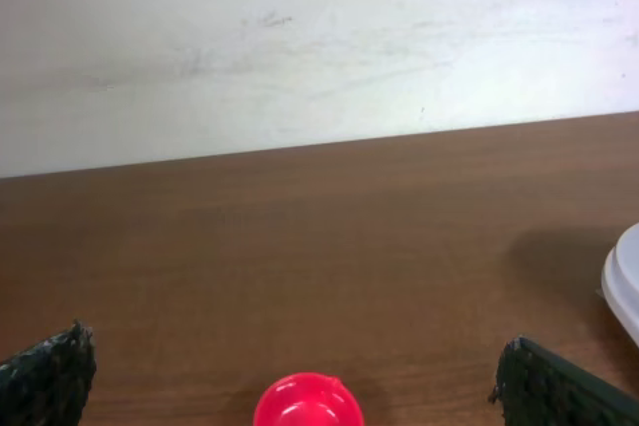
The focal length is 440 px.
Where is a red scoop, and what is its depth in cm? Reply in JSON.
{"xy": [307, 411], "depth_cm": 24.9}
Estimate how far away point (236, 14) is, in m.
0.539
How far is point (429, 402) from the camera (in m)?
0.263
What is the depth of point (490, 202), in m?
0.442
